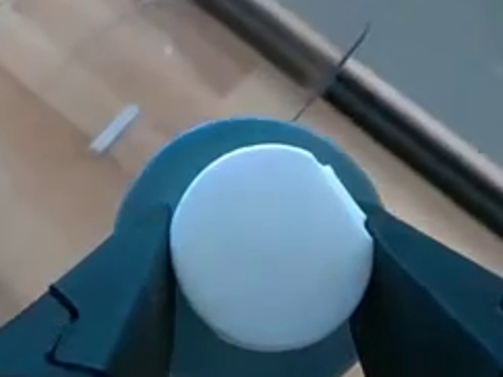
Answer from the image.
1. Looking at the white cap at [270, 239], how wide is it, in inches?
1.0 inches
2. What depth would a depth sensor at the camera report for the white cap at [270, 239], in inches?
3.5 inches
